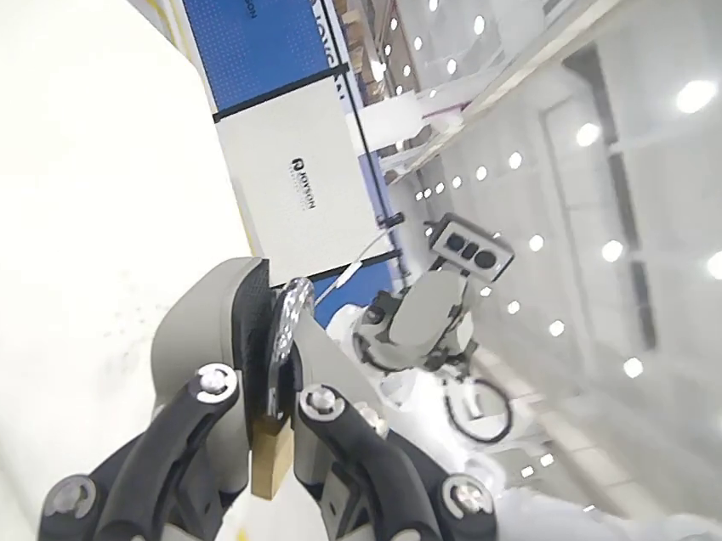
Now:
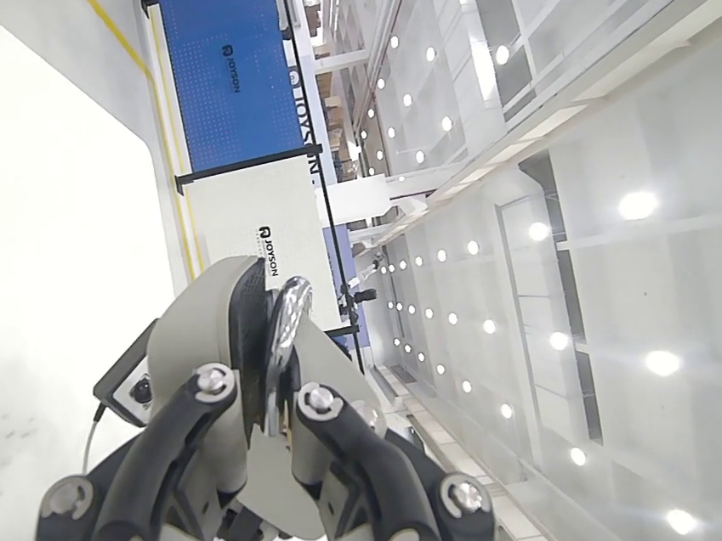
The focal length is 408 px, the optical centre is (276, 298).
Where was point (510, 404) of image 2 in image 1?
[561, 321]
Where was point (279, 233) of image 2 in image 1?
[312, 165]
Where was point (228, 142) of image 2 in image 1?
[250, 73]
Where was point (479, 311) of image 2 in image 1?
[524, 228]
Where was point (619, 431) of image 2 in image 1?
[677, 339]
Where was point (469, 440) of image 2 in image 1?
[517, 360]
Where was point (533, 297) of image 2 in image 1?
[583, 207]
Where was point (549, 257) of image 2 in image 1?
[599, 163]
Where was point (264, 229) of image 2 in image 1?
[298, 161]
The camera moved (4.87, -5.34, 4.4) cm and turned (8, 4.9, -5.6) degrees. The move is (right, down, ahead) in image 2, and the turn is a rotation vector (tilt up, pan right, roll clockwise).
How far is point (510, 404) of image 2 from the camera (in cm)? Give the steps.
Same point in image 1: (561, 321)
Lens distortion: small
Corrected for the turn = (561, 321) rotated by (-8, -4.9, 5.6) degrees = (511, 402)
Parallax in y = 402 − 404 = -2 px, too small to triangulate
Depth ≈ 539.6 cm
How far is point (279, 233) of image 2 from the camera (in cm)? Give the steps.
Same point in image 1: (312, 165)
Lens distortion: small
Corrected for the turn = (312, 165) rotated by (-8, -4.9, 5.6) degrees = (286, 228)
Parallax in x = 286 − 279 = 7 px, too small to triangulate
Depth ≈ 318.9 cm
